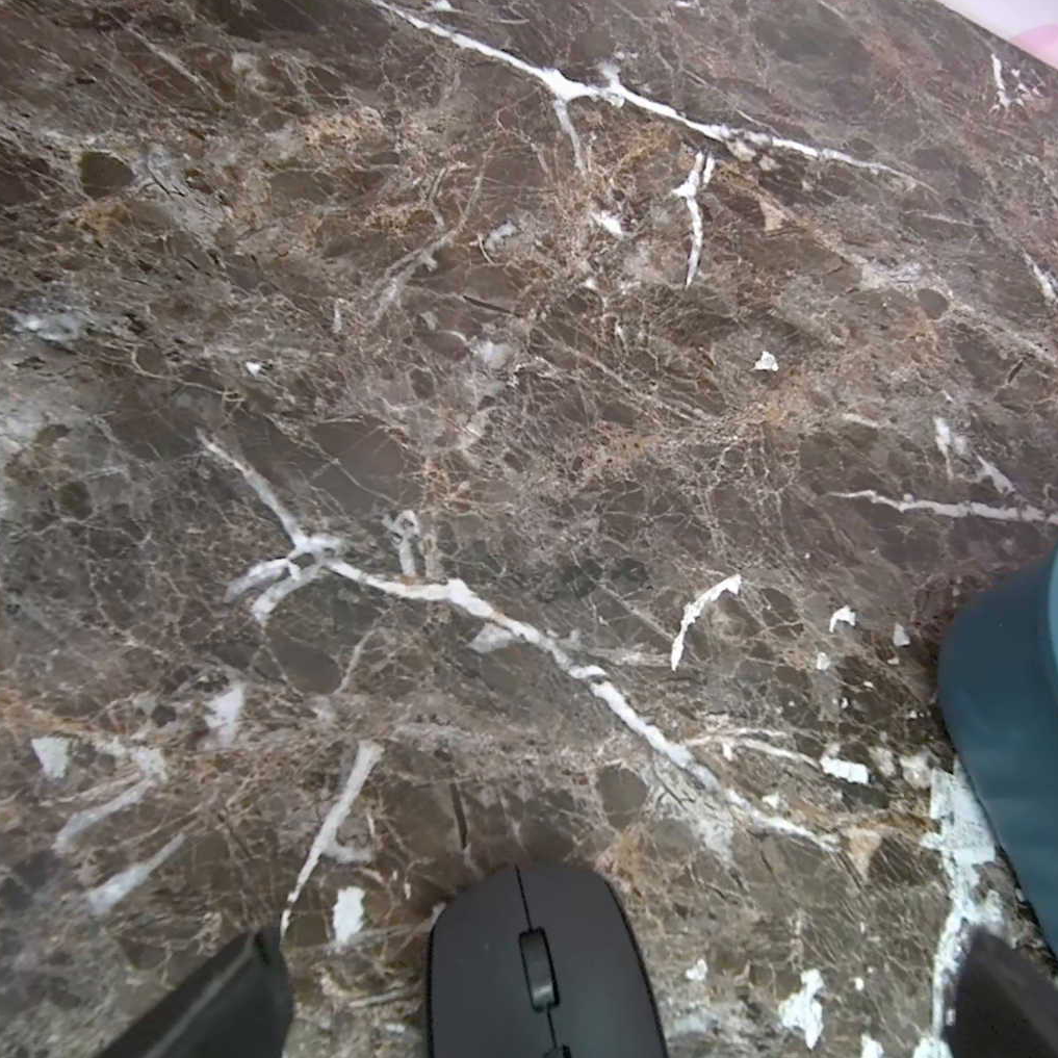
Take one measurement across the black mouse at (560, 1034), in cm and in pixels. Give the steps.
Actual size ≈ 5.5 cm
Edges: (428, 1043), (660, 1029)
Apparent size = √((660 - 428)² + (1043 - 1029)²) = 232 px
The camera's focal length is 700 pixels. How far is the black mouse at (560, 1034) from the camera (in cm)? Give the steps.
Distance = focal length · actual size / apparent size = 700 · 5.5 / 232 = 16.6 cm
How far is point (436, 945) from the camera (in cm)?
17.3
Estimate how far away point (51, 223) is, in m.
0.217
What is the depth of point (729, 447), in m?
0.264
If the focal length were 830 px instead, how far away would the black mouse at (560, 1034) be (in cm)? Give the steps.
Distance = focal length · actual size / apparent size = 830 · 5.5 / 232 = 19.7 cm
